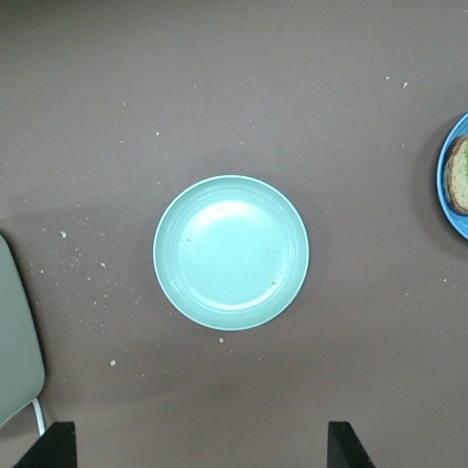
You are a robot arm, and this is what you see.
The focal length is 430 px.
> Suppose you drive the end effector forward by 70 centimetres. Would you still come up short of the blue plate at (230, 242)? Return a boolean.
false
> How far apart sideways are the gripper tips and the blue plate at (230, 242), and in what direction?
right by 1.0 centimetres
